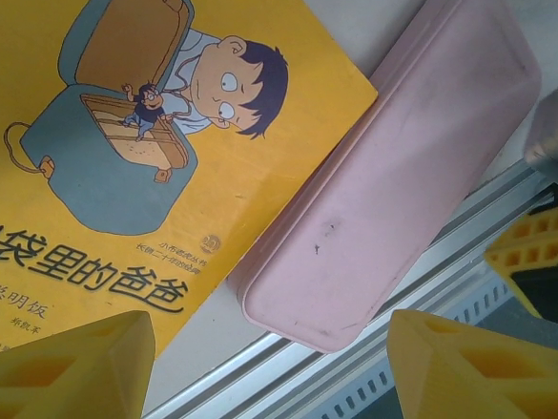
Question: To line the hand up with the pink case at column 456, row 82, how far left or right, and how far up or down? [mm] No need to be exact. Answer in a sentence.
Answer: Shift it 92 mm to the right and 40 mm up.

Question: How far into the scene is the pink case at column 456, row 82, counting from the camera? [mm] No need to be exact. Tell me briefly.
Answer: Roughly 183 mm from the viewpoint.

